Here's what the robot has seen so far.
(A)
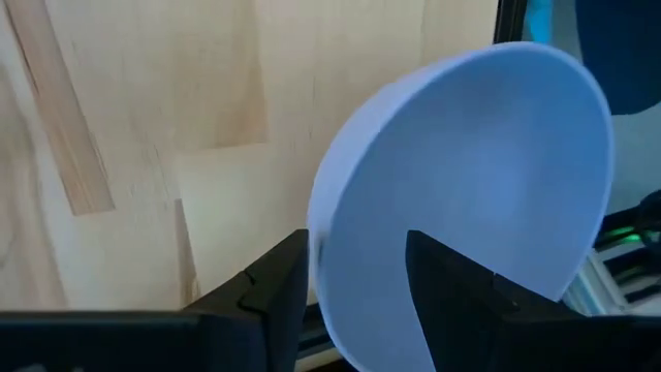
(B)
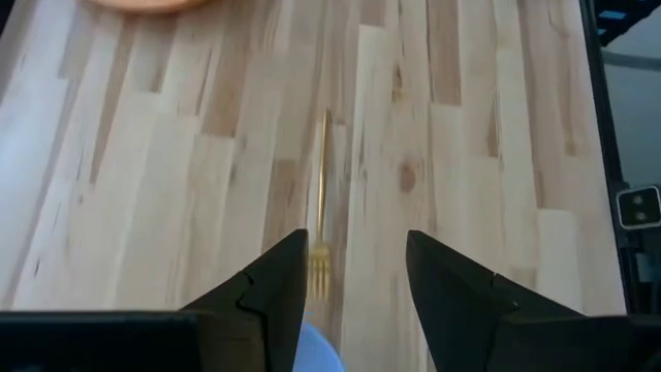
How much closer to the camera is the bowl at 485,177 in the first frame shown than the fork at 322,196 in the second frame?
0.201m

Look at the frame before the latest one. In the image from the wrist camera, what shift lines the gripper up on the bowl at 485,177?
right 0.066m, up 0.004m

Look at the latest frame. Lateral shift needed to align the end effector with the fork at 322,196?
left 0.022m

